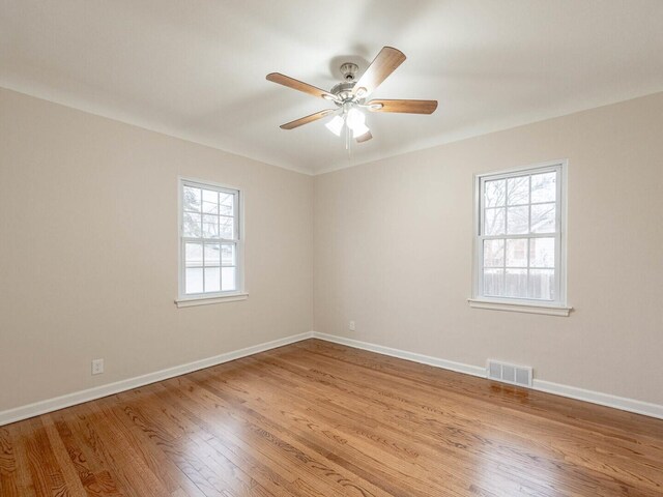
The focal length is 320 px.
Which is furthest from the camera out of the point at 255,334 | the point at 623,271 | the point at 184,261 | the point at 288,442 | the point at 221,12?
the point at 255,334

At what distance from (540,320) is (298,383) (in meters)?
2.36

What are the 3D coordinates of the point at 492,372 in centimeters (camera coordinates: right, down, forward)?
(162, 124, 322)

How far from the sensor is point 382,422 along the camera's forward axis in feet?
7.88

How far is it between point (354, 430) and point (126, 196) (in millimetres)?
2856

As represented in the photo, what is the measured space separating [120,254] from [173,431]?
1654 mm

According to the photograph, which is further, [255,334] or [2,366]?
[255,334]

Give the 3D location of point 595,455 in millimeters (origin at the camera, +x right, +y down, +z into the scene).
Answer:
(1649, 1293, 2008)

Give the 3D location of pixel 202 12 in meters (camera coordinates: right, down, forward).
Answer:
(-0.73, -1.33, 1.82)

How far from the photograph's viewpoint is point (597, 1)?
5.59 ft

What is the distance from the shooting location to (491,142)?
3273 mm

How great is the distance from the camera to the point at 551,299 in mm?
3000

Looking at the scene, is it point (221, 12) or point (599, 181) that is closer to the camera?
point (221, 12)

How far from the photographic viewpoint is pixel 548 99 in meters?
2.78

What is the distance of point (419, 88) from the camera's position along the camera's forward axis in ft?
8.45

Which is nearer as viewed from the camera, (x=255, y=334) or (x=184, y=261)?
(x=184, y=261)

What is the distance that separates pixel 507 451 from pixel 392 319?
205 cm

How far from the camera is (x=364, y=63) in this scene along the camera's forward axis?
225 cm

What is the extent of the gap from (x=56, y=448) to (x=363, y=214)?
3605 millimetres

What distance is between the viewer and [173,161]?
3373 mm

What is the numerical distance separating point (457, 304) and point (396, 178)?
5.44 ft

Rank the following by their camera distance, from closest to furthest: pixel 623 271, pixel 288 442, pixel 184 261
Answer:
pixel 288 442, pixel 623 271, pixel 184 261

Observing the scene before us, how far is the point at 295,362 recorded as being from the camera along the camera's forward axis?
375 centimetres
